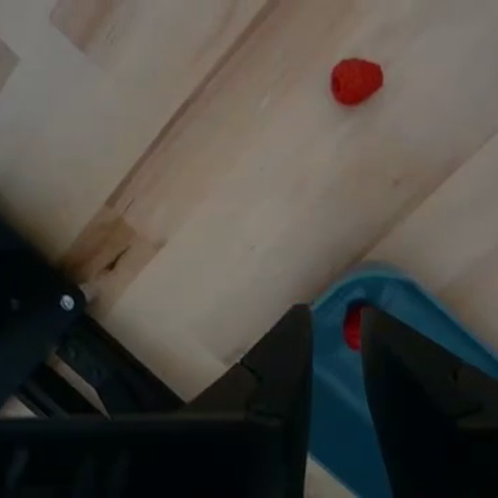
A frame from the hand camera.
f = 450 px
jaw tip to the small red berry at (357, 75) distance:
6.4 in
